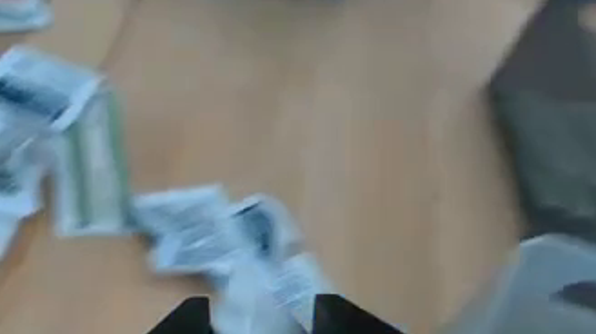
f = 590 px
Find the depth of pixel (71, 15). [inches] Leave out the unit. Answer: 12.6
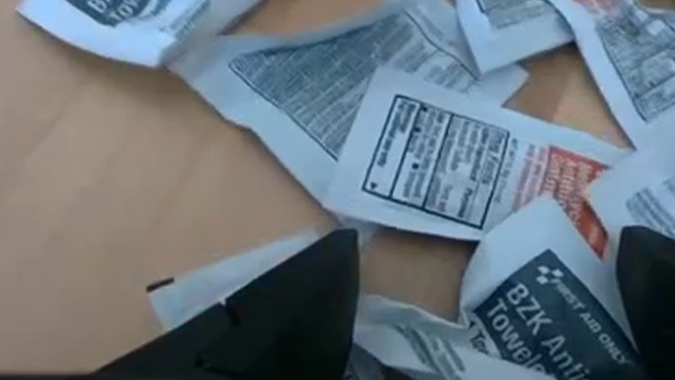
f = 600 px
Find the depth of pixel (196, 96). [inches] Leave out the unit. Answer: 5.1
